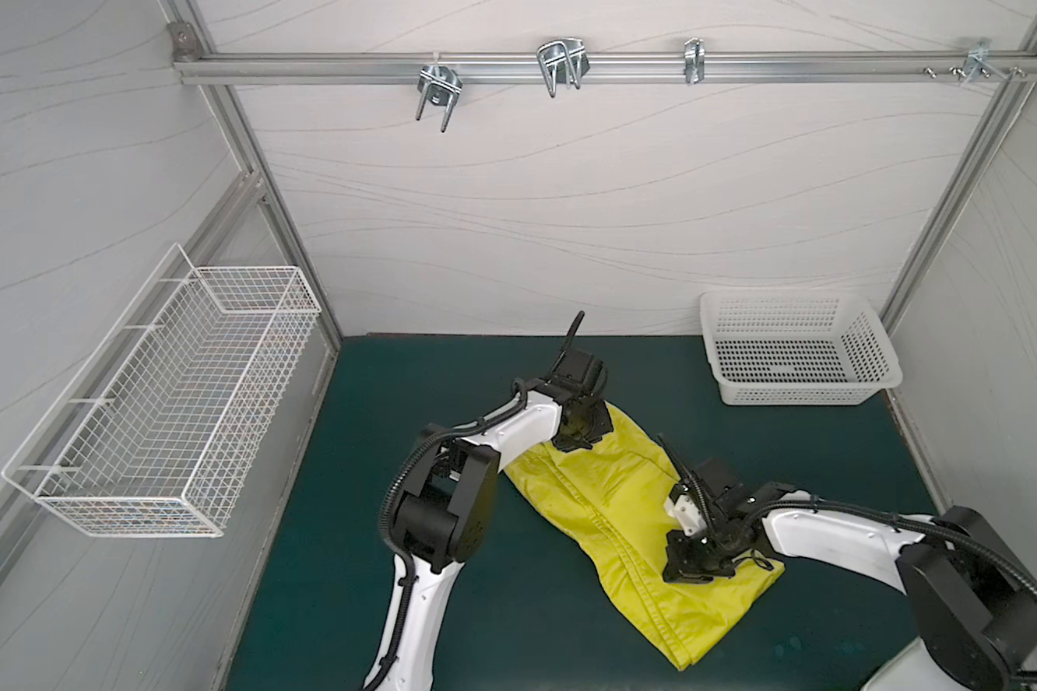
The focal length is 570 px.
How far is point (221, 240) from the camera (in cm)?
82.9
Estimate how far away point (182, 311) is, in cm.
75.0
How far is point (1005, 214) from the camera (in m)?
0.909
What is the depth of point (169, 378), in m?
0.729
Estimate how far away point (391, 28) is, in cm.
80.5
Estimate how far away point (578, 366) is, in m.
0.860
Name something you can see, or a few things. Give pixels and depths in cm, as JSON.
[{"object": "metal U-bolt hook", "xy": [441, 85], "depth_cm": 80.5}, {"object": "white plastic perforated basket", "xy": [832, 349], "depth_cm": 121.4}, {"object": "small metal hook", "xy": [694, 71], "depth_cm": 79.2}, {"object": "metal bracket hook", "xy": [978, 55], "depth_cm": 77.8}, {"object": "horizontal aluminium rail", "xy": [988, 65], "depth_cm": 75.6}, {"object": "metal double hook clamp", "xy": [565, 62], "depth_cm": 78.2}]
